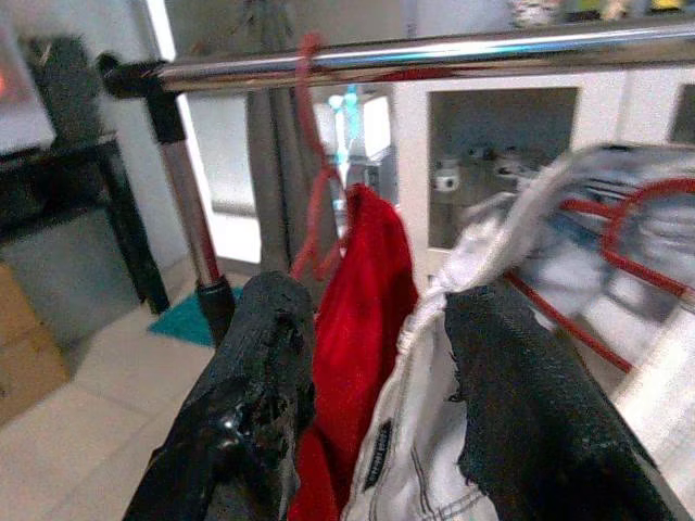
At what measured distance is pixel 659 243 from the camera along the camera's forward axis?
22.6cm

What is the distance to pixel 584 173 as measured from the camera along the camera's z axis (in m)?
0.245

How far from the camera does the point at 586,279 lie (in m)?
0.278

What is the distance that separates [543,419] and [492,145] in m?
0.887

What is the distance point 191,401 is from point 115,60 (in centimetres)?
34.8

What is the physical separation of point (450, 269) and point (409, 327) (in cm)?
4.6

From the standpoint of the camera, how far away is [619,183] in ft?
0.774

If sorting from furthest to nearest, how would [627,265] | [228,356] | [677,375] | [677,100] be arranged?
[677,100], [627,265], [677,375], [228,356]

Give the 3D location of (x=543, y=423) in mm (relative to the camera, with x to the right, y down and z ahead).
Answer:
(28, 24, 63)

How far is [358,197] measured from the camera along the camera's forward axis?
373 mm

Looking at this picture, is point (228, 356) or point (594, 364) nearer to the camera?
point (228, 356)

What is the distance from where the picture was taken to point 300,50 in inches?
9.64

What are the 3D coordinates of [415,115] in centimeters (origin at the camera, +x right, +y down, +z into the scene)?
(12.2, -26.0, 80.6)

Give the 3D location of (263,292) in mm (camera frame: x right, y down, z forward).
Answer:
(-17, 7, 86)

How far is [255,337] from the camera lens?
73mm

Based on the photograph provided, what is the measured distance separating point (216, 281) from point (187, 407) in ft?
1.218

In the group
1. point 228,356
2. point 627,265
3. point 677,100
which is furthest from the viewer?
point 677,100

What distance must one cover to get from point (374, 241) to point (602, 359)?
0.183 meters

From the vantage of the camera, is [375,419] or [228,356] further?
[375,419]

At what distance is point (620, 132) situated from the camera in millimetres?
669

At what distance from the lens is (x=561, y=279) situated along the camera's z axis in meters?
0.286

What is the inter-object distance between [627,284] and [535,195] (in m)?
0.084
